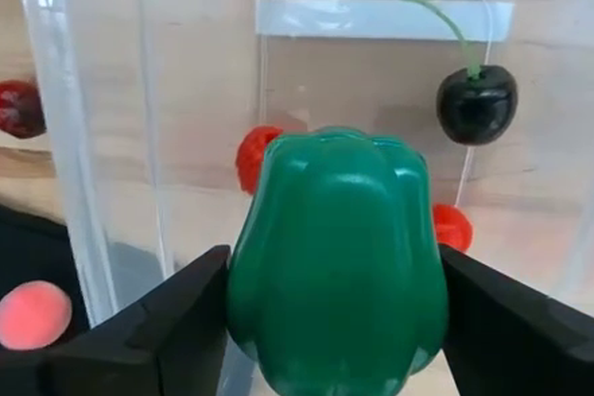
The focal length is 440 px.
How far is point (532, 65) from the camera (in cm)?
14.5
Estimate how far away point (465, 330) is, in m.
0.08
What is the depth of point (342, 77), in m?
0.16
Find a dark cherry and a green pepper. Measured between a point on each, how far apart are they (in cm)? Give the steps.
Dark cherry: at (476, 101), depth ≈ 13.2 cm
Green pepper: at (337, 307), depth ≈ 7.9 cm
Difference across the image ≈ 6.7 cm
Depth difference = 13.2 − 7.9 = 5.3 cm
Straight-line distance = √(difference across the image² + depth difference²) = √(6.7² + 5.3²) = 8.5 cm
